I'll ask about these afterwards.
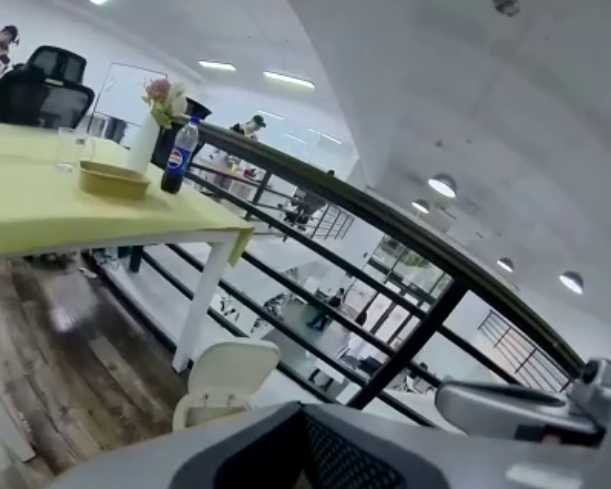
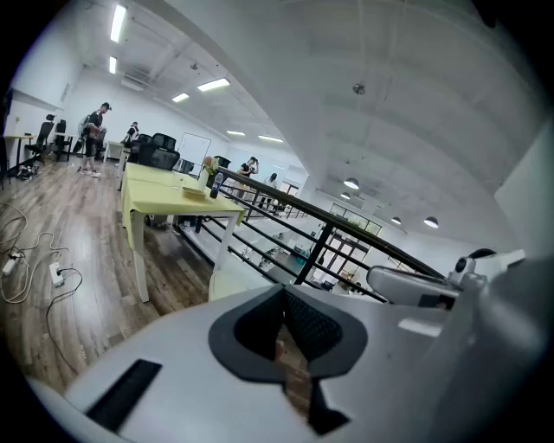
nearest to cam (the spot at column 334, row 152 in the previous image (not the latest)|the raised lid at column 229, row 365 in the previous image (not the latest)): The raised lid at column 229, row 365 in the previous image (not the latest)
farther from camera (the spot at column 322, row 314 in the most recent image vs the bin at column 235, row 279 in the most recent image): The bin at column 235, row 279 in the most recent image
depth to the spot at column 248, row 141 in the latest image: 5.75m
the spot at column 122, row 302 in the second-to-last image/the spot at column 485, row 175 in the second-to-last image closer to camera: The spot at column 122, row 302 in the second-to-last image
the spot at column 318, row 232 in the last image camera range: 7.20m
